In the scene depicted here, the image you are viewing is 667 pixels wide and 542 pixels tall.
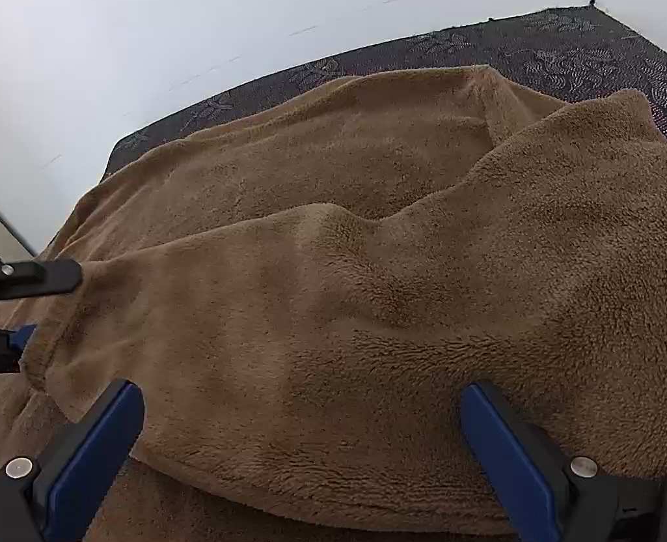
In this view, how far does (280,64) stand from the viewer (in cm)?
54.2

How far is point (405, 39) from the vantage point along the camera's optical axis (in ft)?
1.509

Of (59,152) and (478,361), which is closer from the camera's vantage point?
(478,361)

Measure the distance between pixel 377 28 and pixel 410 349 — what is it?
522mm

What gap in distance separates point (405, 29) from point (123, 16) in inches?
16.99

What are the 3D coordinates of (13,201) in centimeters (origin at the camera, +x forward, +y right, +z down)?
(79.0, -83.7, -17.8)

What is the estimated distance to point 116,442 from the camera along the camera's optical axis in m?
0.086

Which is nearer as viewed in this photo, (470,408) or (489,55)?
(470,408)

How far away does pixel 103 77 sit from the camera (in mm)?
550

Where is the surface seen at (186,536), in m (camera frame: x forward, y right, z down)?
(0.125, -0.055, 0.106)

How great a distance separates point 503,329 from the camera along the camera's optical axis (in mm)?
115

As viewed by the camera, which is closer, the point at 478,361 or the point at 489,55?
the point at 478,361

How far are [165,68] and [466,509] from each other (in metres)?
0.670

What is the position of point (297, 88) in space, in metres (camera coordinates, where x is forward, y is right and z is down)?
(0.446, -0.041, -0.219)

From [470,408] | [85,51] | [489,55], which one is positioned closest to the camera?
[470,408]

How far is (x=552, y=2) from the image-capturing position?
37.6cm

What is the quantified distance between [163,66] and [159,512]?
624 millimetres

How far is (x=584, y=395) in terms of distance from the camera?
94 millimetres

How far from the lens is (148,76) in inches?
21.72

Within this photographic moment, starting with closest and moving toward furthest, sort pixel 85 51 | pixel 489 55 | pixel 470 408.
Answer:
pixel 470 408 → pixel 489 55 → pixel 85 51

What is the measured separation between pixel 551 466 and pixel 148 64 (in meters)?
0.690

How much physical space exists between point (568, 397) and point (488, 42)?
42.0 cm

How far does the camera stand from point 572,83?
0.858ft
